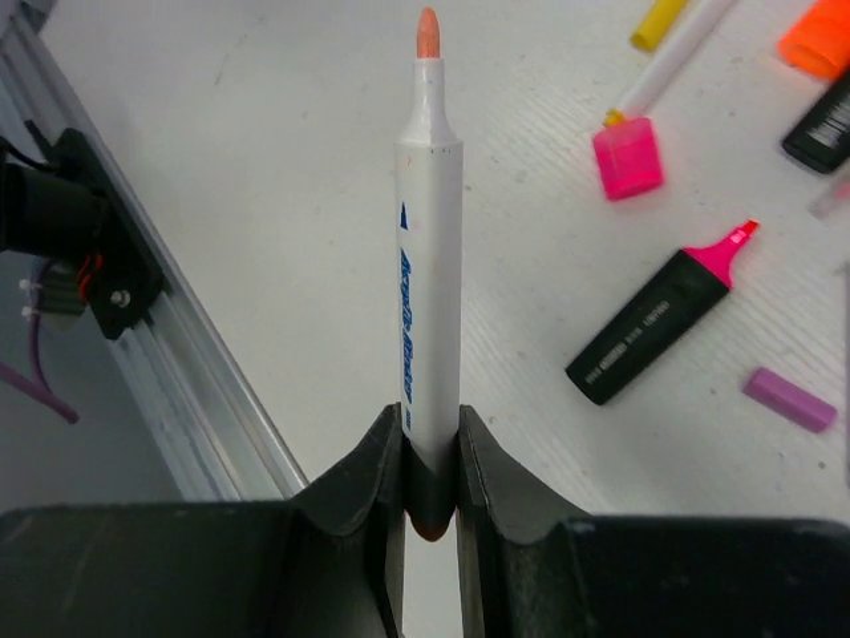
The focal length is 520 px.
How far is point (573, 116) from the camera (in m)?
0.259
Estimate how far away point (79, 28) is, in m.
0.479
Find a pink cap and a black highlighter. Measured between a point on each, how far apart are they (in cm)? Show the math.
Pink cap: at (627, 158), depth ≈ 23.2 cm
Black highlighter: at (658, 326), depth ≈ 22.0 cm
Gap in the image plane ≈ 7.5 cm
Depth gap = 23.2 − 22.0 = 1.2 cm
Distance = √(gap in the image plane² + depth gap²) = √(7.5² + 1.2²) = 7.6 cm
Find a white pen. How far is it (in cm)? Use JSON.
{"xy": [428, 266], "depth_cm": 9.3}
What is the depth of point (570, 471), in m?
0.245
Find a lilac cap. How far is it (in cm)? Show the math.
Location: (789, 399)
Edge pixels: (781, 415), (797, 386)
Apparent size = √((797 − 781)² + (415 − 386)²) = 33 px
True size ≈ 1.3 cm
Depth = focal length × true size / apparent size = 520 × 1.3 / 33 = 20.5 cm
